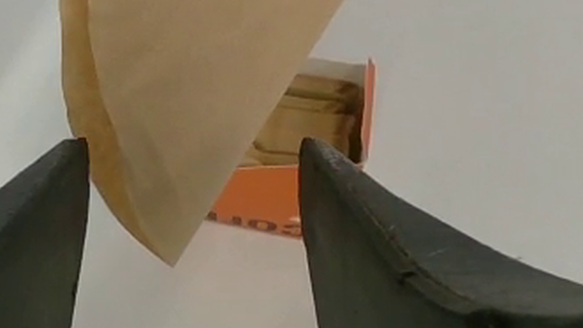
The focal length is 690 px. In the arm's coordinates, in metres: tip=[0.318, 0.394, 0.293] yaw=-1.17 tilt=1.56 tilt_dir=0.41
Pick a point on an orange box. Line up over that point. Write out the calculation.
Orange box: at (261, 196)
Spot straight below the gripper: (190, 157)
Offset right in the picture ≈ 0.022 m
Offset up in the picture ≈ 0.097 m (as if seen from straight overhead; perspective puts the point's pixel below the landing spot)
Picture right, in the arm's axes = (cos(yaw), sin(yaw)) = (cos(-1.17), sin(-1.17)) = (0.390, -0.921)
Picture up, in the arm's axes = (-sin(yaw), cos(yaw)) = (0.921, 0.390)
Move = offset right × picture right + offset up × picture up = 0.022 × (0.390, -0.921) + 0.097 × (0.921, 0.390) = (0.098, 0.018) m
Target = tip + move = (0.318, 0.394) + (0.098, 0.018) = (0.416, 0.412) m
Length of the move = √(0.098² + 0.018²) = 0.100 m
Lined up before moving (within 0.02 m)? 0.100 ≥ 0.02, so no
